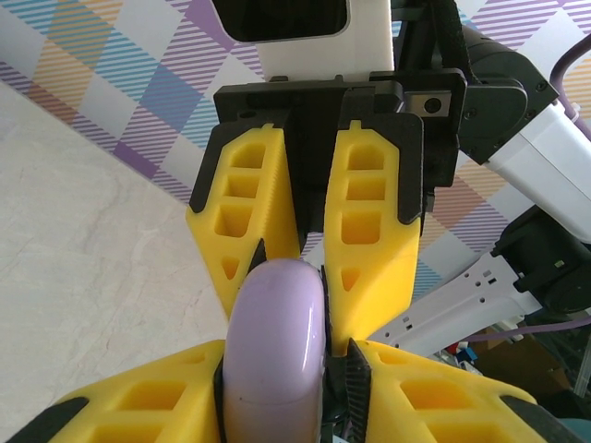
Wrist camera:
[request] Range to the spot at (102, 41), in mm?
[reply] The depth is 606 millimeters.
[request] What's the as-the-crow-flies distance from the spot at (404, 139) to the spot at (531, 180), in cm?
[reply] Approximately 21.2 centimeters.
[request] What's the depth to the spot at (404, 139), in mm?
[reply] Approximately 107 millimeters.
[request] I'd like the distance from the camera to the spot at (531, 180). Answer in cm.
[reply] The spot at (531, 180) sits about 26.4 centimeters away.
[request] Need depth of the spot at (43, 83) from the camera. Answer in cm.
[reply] Around 65.4 centimeters.
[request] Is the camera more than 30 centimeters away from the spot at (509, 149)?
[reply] No.
